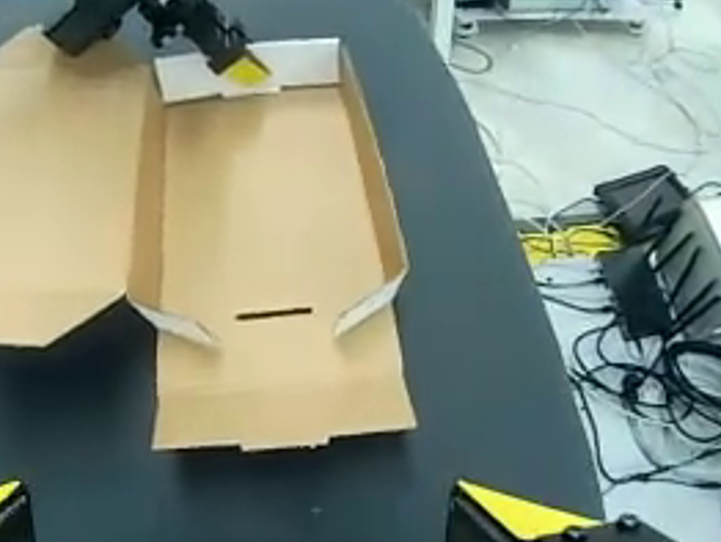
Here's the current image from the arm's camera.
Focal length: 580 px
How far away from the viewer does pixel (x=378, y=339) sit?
around 32.3 centimetres

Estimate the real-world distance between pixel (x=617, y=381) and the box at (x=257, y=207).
around 93.8 centimetres

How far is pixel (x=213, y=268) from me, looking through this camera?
around 34.6 centimetres

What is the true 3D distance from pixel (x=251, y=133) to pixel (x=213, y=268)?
around 11.7 centimetres

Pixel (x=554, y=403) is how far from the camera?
around 34.9 centimetres

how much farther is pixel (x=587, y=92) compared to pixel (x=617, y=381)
around 57.3 centimetres

